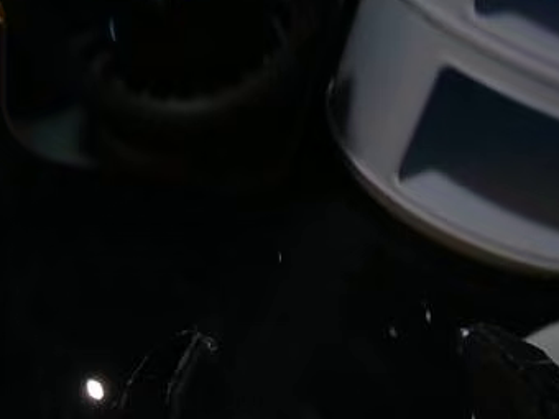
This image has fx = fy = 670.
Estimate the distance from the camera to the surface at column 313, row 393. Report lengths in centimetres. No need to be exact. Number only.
28

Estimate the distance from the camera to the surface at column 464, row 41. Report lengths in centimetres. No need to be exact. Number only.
33

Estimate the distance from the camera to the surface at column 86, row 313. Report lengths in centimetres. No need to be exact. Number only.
29

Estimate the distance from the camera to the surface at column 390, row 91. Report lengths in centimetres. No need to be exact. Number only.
37

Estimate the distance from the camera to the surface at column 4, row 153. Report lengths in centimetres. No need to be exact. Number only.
36

